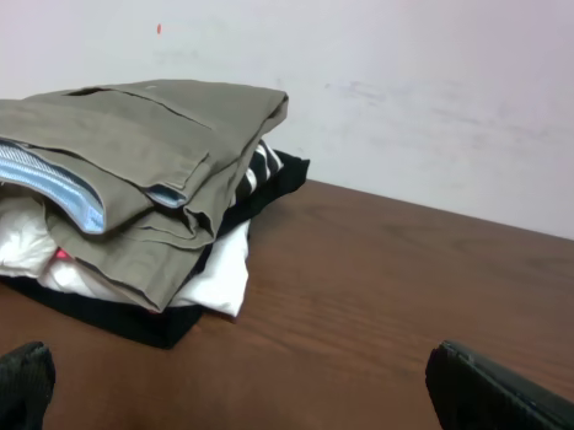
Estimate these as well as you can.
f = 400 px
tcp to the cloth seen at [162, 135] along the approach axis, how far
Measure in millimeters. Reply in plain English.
198 mm in the pointing direction.

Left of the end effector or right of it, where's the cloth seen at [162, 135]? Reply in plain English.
Left, as far as I can tell.

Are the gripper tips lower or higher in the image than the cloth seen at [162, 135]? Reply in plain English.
The gripper tips are lower in the image.

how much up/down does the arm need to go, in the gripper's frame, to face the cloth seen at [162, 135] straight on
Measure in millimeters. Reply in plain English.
5 mm up relative to the gripper axis.

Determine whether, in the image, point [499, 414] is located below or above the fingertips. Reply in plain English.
In the image, point [499, 414] is below the fingertips.

